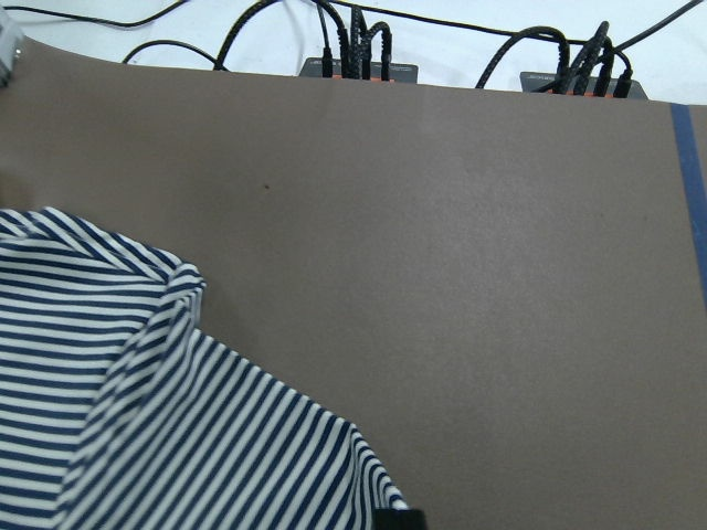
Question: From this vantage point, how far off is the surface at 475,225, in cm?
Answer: Approx. 25.2 cm

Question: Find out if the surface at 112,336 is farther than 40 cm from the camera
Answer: No

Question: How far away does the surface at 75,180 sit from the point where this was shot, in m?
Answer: Approx. 0.268 m

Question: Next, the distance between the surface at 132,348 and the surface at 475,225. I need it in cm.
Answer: Approx. 16.9 cm

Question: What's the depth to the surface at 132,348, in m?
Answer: Approx. 0.223 m

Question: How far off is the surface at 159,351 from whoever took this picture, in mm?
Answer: Approx. 221 mm

